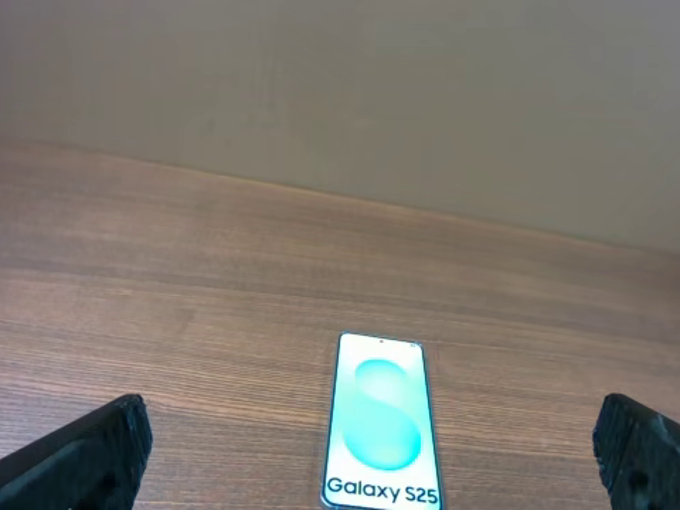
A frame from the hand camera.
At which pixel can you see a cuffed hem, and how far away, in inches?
no cuffed hem in view
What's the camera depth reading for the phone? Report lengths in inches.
11.8
